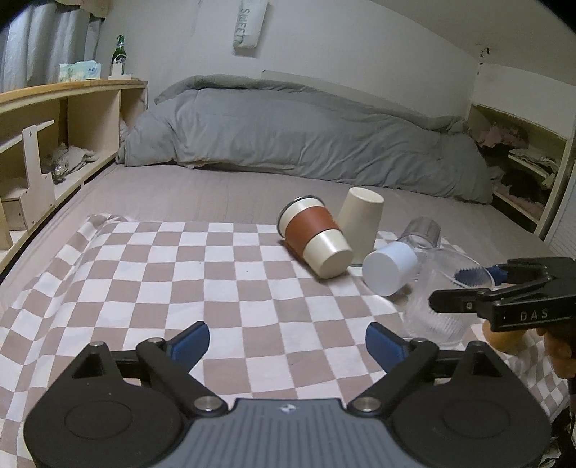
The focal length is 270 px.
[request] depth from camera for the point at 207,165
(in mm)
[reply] 920 mm
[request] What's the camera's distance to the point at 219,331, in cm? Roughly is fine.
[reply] 26 cm
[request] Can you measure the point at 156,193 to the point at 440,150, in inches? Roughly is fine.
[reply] 57 in
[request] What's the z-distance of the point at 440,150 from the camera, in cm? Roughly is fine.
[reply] 125 cm
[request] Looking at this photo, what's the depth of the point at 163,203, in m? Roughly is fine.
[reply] 0.60 m
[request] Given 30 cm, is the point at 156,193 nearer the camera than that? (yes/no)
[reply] no
